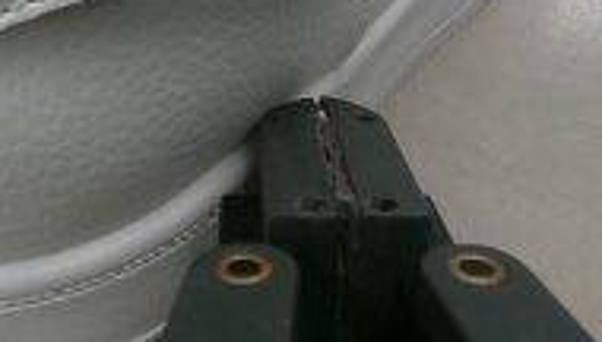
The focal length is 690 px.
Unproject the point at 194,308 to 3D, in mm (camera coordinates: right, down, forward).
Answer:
(-10, 13, 67)

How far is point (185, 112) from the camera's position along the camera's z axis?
9.2 centimetres

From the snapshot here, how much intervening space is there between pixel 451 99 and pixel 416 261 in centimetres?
9.9

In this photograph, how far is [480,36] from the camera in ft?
0.619

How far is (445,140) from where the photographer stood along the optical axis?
0.539 feet

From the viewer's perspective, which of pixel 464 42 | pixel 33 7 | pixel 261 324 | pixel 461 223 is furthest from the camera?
pixel 464 42

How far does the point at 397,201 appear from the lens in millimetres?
83

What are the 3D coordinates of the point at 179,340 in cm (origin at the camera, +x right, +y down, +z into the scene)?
(-1.1, 1.5, 6.3)

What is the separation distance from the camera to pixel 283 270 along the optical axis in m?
0.072

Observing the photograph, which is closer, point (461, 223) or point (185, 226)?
point (185, 226)

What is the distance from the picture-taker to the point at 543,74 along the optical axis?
180 millimetres

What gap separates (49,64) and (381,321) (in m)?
0.058

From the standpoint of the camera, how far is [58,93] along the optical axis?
0.324ft

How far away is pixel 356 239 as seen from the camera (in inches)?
3.12

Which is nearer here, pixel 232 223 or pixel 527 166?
pixel 232 223

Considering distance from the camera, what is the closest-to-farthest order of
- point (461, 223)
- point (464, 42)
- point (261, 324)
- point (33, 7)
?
point (261, 324)
point (33, 7)
point (461, 223)
point (464, 42)

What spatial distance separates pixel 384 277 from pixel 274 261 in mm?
14

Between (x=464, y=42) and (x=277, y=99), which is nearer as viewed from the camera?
(x=277, y=99)

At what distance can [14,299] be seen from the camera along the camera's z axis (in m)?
0.109

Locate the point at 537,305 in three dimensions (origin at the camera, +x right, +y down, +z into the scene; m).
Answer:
(0.022, 0.013, 0.068)

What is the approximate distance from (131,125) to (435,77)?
10.1 centimetres

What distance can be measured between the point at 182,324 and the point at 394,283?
2.7 cm
